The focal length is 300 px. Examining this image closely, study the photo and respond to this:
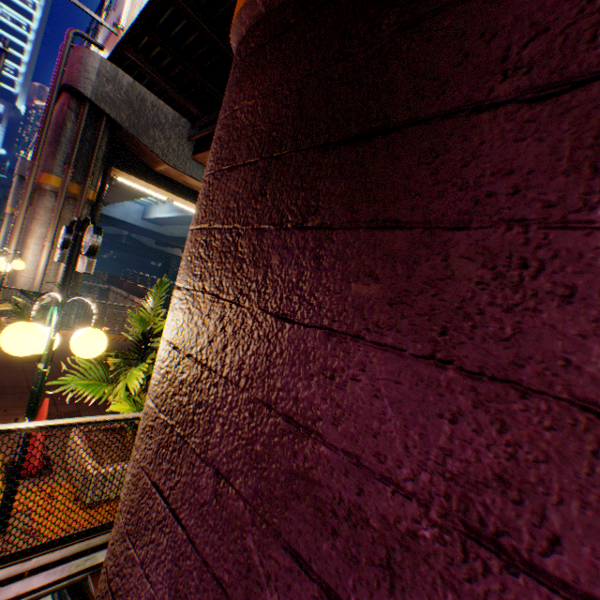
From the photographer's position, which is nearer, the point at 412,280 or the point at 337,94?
the point at 412,280

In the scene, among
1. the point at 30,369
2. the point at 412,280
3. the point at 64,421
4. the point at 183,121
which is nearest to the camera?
the point at 412,280

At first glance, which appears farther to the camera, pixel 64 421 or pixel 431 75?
pixel 64 421

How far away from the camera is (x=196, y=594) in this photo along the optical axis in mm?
1374

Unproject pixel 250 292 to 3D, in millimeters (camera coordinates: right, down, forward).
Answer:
(-248, -40, 1514)

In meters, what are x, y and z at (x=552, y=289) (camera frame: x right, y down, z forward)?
(0.62, -0.03, 0.73)

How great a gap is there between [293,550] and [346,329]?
2.68 ft

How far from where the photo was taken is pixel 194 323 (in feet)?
5.98

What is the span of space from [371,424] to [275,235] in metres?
0.94

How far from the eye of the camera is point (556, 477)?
67 cm

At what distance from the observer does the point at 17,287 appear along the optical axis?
9.84 m

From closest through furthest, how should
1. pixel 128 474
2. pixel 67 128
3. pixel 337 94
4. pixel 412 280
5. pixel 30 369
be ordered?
pixel 412 280
pixel 337 94
pixel 128 474
pixel 30 369
pixel 67 128

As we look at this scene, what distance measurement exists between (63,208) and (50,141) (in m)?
2.48

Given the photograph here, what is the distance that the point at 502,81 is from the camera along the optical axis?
0.90 meters

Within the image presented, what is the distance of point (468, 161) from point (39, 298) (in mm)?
3139

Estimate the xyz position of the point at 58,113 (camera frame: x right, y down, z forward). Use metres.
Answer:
(-8.08, -6.23, 10.04)

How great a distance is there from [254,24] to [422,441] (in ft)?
8.57

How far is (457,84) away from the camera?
3.23 ft

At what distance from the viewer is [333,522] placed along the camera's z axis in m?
1.00

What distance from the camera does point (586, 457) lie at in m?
0.64

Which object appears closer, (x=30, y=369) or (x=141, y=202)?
(x=30, y=369)

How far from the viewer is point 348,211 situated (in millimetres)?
1193

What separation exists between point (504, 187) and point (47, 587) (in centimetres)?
474
